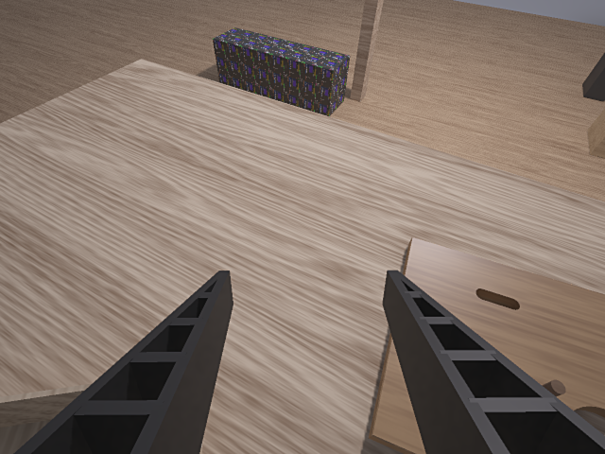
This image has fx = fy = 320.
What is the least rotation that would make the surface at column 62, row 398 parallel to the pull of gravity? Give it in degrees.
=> 1
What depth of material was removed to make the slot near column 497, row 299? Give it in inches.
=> 0.3
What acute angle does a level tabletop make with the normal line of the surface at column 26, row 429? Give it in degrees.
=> 90
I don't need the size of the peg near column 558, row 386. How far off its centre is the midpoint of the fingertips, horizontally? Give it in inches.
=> 3.7
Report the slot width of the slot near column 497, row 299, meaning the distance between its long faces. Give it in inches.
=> 0.3
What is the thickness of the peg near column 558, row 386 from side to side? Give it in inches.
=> 0.2
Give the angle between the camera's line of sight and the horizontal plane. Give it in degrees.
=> 49
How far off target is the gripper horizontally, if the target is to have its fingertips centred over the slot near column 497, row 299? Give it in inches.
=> 5.0
